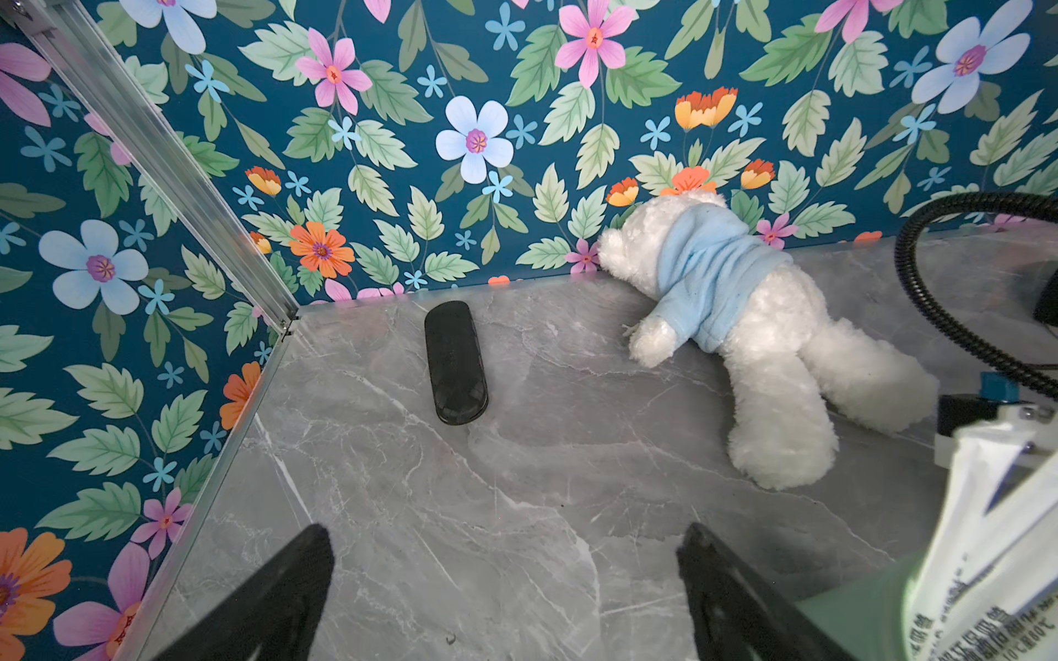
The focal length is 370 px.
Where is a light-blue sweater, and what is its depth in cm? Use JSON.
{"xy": [714, 263], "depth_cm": 35.0}
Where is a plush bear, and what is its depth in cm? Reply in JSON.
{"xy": [733, 294], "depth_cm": 33.3}
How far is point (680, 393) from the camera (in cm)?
38.6
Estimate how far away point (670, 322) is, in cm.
35.8
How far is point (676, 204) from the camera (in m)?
0.398
